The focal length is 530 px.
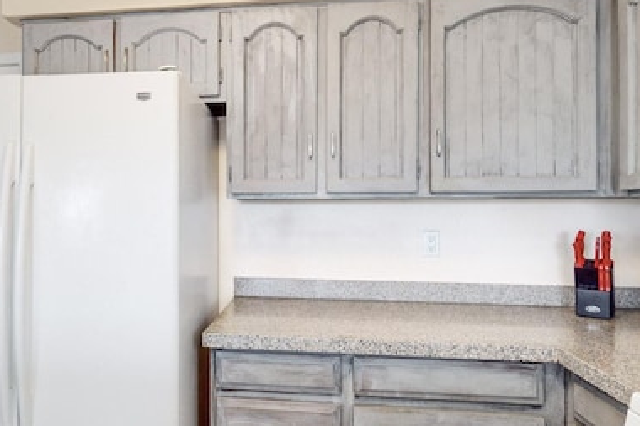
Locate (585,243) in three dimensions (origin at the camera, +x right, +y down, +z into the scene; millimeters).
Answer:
(1036, 120, 2300)

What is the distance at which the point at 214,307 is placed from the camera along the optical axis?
84.4 inches

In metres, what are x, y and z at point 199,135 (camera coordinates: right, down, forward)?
(-0.45, -0.29, 1.89)

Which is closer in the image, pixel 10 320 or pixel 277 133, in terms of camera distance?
pixel 10 320

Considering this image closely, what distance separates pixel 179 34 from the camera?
6.73 feet

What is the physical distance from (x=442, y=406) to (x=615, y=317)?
834 millimetres

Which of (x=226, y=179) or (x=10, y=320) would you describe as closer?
(x=10, y=320)

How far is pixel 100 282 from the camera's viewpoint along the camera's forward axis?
1539 millimetres

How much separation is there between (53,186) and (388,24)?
135 centimetres

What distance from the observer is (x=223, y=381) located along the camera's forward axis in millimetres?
1698

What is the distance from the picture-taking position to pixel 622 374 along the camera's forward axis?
1385mm

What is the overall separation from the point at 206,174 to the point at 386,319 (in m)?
0.87

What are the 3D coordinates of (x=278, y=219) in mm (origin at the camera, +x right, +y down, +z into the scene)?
(-194, 29, 2339)

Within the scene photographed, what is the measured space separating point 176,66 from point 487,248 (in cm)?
149

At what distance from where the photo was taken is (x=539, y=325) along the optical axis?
195cm

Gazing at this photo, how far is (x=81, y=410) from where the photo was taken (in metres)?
1.54

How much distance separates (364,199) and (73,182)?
44.8 inches

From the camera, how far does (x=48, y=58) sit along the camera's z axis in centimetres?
206

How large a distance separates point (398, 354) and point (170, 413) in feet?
2.35

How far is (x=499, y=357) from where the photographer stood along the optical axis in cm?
165

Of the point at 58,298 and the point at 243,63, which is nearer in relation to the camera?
the point at 58,298
